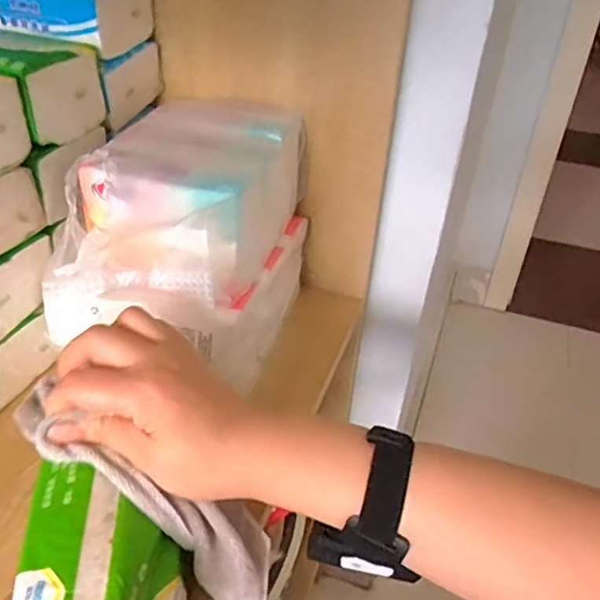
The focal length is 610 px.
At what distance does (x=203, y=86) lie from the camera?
0.564 m

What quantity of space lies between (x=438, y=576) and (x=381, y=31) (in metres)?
0.413

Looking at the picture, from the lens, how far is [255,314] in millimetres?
492

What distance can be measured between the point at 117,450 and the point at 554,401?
4.880ft

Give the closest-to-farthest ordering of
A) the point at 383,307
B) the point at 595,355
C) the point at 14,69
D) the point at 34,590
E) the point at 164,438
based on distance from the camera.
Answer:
the point at 34,590, the point at 164,438, the point at 14,69, the point at 383,307, the point at 595,355

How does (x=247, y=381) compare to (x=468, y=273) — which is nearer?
(x=247, y=381)

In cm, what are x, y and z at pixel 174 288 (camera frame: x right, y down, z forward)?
(-8.6, -0.8, 41.8)

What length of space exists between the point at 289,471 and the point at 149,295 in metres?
0.169

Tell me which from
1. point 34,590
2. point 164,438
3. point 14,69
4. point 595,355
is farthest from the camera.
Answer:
point 595,355

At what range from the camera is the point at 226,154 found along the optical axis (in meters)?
0.478

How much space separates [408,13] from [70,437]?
1.341ft

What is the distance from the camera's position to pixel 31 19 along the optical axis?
0.493 metres

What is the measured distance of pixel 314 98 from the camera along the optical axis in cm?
54.1

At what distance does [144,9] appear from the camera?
532 mm

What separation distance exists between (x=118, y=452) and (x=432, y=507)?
0.564 ft

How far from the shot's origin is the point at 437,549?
0.311 m

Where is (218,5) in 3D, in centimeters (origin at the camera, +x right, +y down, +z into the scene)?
(-7.0, -25.4, 52.9)

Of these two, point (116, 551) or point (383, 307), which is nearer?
point (116, 551)

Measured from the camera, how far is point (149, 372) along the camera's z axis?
1.073 ft

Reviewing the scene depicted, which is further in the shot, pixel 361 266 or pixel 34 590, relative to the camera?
pixel 361 266

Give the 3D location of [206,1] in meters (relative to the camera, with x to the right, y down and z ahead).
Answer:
(-0.081, -0.258, 0.530)

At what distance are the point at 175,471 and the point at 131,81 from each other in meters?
0.367

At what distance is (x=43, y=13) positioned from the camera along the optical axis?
0.485 m
